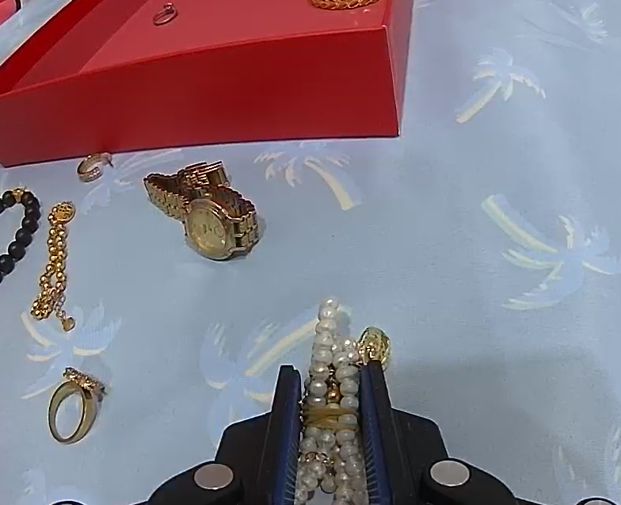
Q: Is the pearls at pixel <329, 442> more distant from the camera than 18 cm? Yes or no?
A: no
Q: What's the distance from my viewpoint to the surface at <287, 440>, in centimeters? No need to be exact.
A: 9 cm
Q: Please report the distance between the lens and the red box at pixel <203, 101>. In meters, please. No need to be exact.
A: 0.20 m
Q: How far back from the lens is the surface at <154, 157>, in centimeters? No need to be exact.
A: 22 cm
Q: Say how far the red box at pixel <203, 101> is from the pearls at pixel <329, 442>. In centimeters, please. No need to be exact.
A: 15 cm
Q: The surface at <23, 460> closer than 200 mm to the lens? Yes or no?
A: yes
